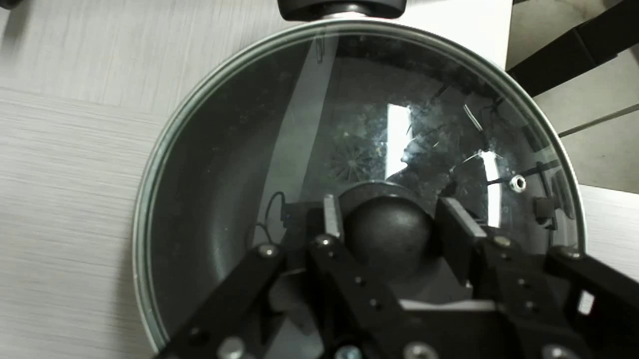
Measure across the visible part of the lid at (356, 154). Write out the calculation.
Actual span ≈ 21.7 cm
Edges: (137, 207), (540, 111)
Span in pixels = √((540 - 137)² + (207 - 111)²) = 414 px
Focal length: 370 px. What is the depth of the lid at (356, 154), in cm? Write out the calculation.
Depth = focal length · actual span / span in pixels = 370 · 21.7 / 414 = 19.4 cm
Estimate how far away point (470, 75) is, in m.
0.20
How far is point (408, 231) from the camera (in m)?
0.16
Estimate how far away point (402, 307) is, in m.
0.09
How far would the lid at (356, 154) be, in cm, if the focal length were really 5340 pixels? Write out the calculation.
Depth = focal length · actual span / span in pixels = 5340 · 21.7 / 414 = 279.9 cm
